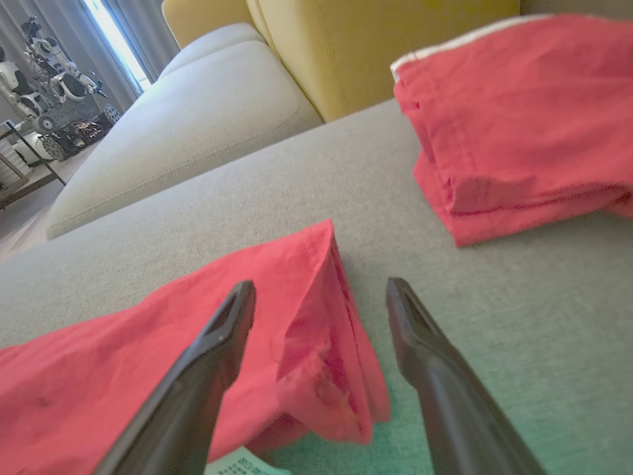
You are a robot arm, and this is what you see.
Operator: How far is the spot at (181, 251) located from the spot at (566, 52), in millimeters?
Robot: 269 millimeters
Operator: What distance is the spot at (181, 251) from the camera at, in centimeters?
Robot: 24.2 centimeters
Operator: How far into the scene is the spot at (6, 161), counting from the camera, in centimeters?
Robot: 256.7 centimeters
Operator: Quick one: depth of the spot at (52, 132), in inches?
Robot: 108.3 inches
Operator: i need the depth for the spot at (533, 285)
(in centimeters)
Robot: 14.0 centimeters
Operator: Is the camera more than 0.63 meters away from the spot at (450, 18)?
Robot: no
